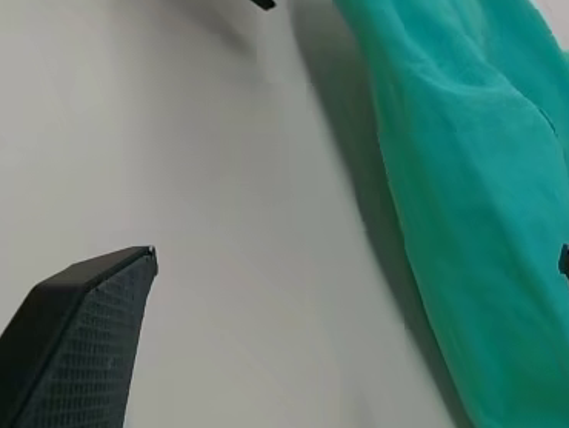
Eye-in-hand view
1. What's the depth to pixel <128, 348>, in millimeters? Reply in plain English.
Looking through the camera, pixel <128, 348> is about 91 millimeters away.
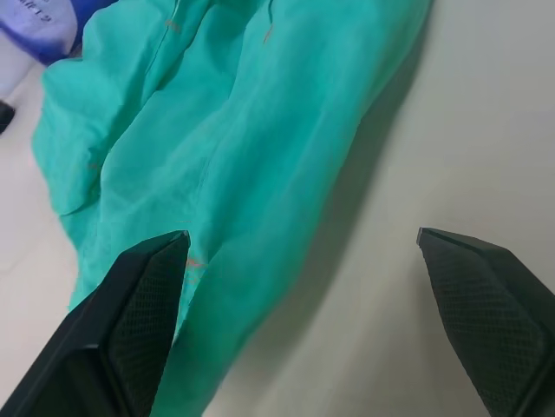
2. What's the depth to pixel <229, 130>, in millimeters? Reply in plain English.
Looking through the camera, pixel <229, 130> is about 124 millimeters away.
